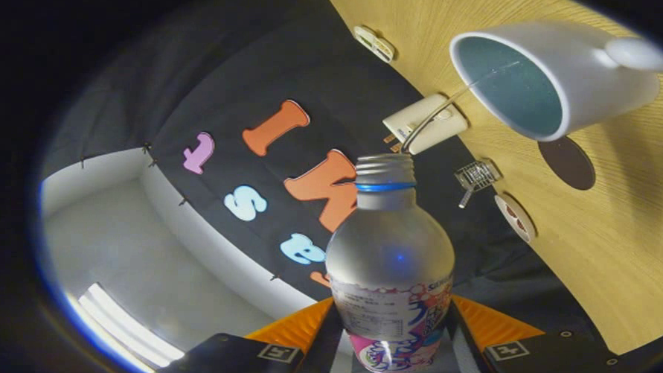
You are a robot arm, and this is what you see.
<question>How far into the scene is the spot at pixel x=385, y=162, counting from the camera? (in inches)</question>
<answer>Roughly 3.9 inches</answer>
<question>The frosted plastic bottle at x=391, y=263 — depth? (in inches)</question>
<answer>Roughly 3.5 inches</answer>
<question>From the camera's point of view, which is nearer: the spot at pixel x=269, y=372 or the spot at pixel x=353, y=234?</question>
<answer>The spot at pixel x=269, y=372</answer>
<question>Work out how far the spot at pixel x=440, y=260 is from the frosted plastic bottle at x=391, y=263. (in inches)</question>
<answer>Roughly 0.9 inches</answer>
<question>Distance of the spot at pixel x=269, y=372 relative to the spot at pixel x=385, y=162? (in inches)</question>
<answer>Roughly 4.0 inches</answer>
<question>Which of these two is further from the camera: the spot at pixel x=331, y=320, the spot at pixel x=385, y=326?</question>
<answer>The spot at pixel x=331, y=320</answer>
